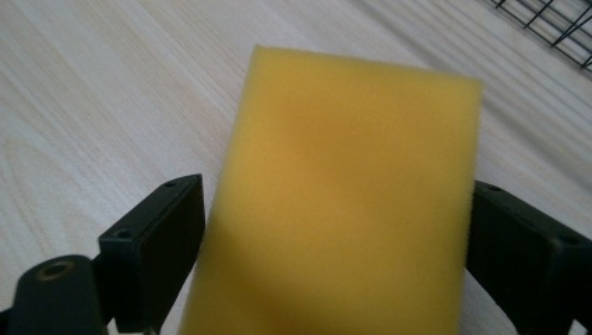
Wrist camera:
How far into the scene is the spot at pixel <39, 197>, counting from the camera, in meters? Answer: 0.119 m or so.
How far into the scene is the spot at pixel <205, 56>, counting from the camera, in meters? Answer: 0.129 m or so.
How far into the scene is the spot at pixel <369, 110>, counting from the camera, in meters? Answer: 0.077 m or so.
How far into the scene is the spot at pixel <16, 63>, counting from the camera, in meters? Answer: 0.133 m or so.
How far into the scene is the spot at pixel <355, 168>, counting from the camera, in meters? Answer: 0.076 m or so.
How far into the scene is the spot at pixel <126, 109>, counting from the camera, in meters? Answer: 0.125 m or so.
